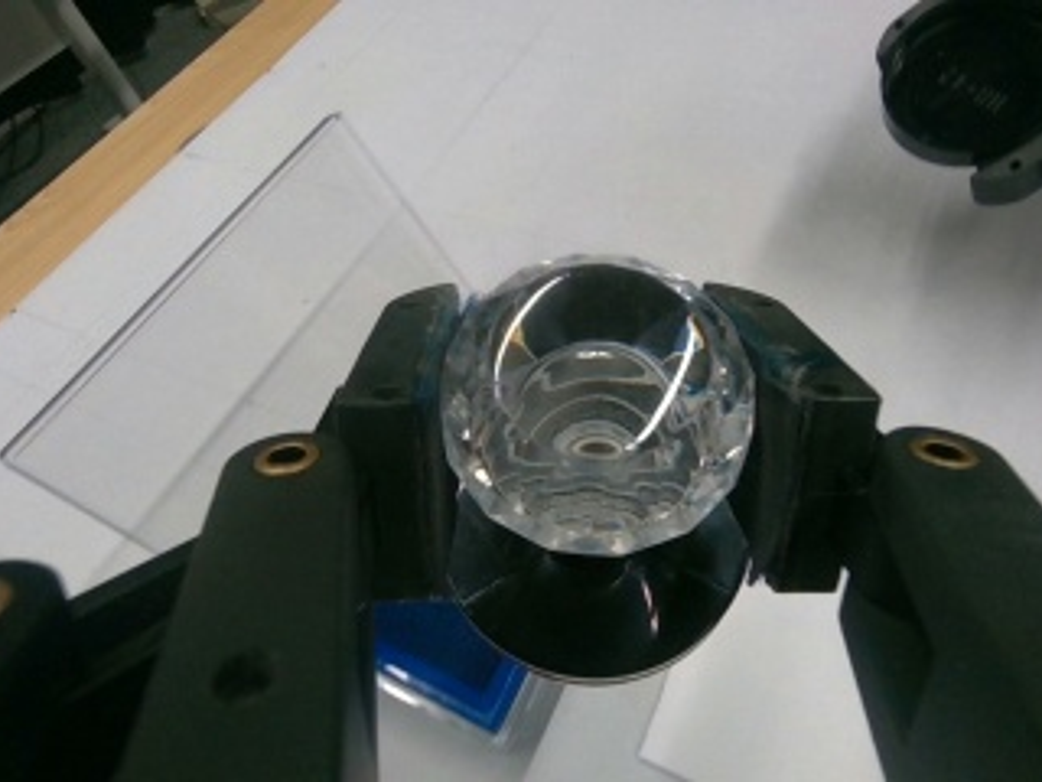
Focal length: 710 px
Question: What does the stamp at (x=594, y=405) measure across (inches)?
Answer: Approximately 1.5 inches

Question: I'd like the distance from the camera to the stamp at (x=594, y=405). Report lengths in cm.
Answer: Approximately 9.7 centimeters

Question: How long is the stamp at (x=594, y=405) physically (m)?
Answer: Approximately 0.062 meters

